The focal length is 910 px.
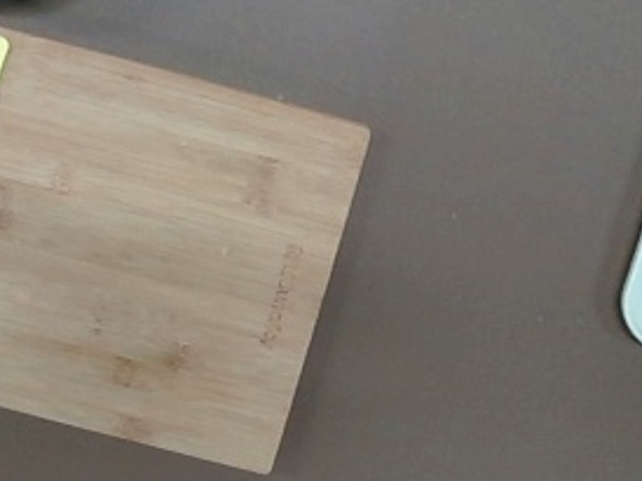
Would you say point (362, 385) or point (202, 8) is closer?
point (202, 8)

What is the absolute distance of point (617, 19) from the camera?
584 millimetres

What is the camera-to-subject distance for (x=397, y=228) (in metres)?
0.596

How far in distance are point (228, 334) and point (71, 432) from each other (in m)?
0.127

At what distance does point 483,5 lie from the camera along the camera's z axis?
0.573 meters

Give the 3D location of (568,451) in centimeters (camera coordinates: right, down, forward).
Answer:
(16.2, 13.9, 63.9)

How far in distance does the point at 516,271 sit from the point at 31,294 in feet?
1.026

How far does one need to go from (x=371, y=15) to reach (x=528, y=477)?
324 millimetres

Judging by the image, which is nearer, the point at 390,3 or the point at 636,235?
the point at 390,3

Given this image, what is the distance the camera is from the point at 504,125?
0.590 m

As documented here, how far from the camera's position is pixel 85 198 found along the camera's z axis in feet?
1.825

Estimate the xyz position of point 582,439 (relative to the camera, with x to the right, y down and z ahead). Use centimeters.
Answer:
(17.1, 13.1, 63.9)

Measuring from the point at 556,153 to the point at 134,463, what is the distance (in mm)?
341

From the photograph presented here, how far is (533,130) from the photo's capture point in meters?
0.593

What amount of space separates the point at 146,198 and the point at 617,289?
311 mm

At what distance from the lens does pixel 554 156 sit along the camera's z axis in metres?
0.597

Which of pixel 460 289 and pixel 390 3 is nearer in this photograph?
pixel 390 3

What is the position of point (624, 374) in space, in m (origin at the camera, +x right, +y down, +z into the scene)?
(0.197, 0.087, 0.633)

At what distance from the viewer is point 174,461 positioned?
61.0 centimetres

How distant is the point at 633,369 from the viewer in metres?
0.633

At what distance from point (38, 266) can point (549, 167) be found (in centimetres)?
33.1
